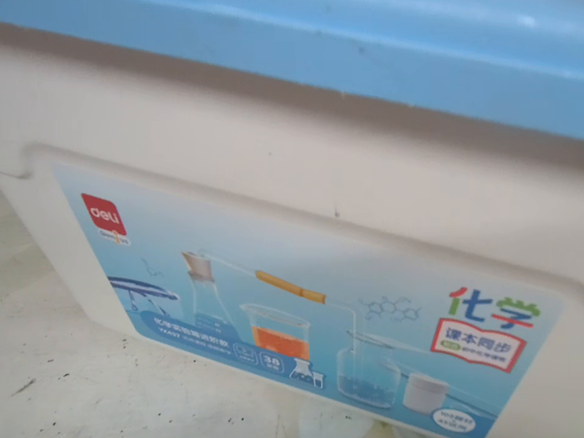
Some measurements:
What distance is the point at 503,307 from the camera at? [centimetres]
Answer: Approx. 11.4 cm.
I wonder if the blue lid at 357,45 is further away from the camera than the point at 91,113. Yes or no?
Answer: No.
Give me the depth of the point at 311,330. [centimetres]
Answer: Approx. 16.1 cm.
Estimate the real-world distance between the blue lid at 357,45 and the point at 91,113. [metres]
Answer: Approx. 0.089 m.
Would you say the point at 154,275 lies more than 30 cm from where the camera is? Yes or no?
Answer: No.
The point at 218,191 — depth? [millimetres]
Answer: Approx. 135 mm.
